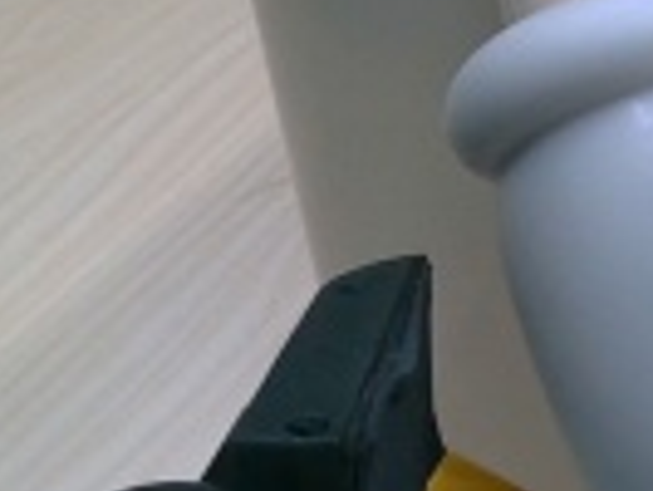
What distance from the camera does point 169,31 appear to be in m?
0.468

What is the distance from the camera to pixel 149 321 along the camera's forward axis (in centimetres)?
35.8

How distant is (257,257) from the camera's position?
1.224ft

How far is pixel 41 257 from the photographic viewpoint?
382 millimetres

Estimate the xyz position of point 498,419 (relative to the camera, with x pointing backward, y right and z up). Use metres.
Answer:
(-0.215, 0.035, -0.036)

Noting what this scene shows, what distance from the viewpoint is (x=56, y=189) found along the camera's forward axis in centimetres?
40.6

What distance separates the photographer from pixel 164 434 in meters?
0.327

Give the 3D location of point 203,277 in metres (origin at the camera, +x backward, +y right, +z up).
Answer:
(-0.369, -0.039, -0.011)

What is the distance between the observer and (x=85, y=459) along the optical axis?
0.324 meters

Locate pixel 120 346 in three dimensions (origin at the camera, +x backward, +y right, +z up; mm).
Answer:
(-353, -62, -32)

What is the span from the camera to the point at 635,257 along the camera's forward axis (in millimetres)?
76

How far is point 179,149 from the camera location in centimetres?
41.5

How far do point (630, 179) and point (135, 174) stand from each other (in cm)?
34.4
